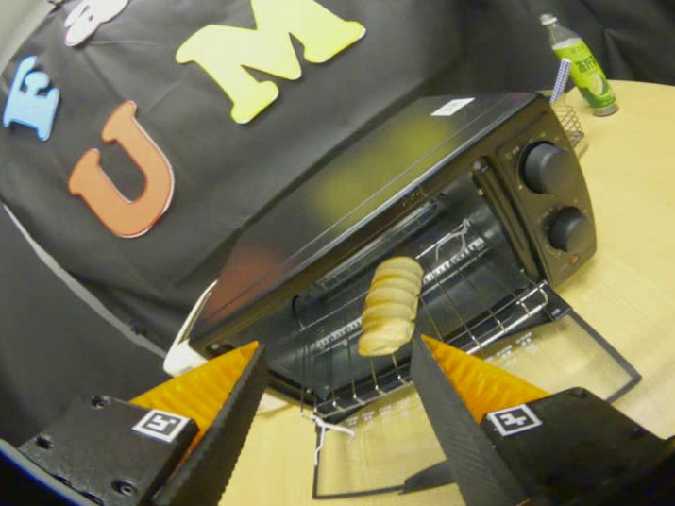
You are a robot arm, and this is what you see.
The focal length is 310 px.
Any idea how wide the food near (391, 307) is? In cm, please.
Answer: 4.4
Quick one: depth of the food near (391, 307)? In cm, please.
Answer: 23.4
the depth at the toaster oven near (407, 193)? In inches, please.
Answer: 6.7
